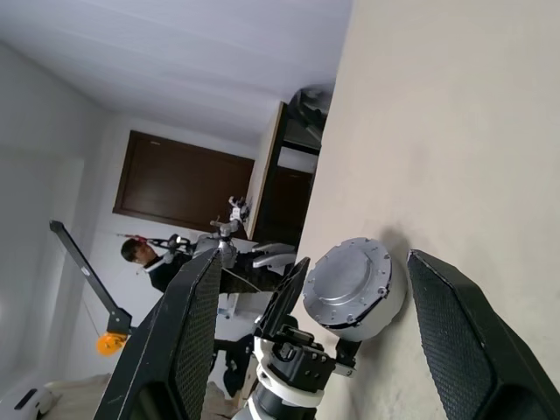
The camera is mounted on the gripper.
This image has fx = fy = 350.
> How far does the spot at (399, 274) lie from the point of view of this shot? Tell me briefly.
Depth: 0.281 m.
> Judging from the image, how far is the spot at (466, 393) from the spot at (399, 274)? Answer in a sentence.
It comes to 0.219 m.
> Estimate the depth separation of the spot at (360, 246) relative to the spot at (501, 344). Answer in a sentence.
It's 0.250 m farther away.
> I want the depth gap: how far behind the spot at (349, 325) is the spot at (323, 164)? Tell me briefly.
by 0.386 m
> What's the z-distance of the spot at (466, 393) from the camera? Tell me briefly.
Depth: 0.071 m.
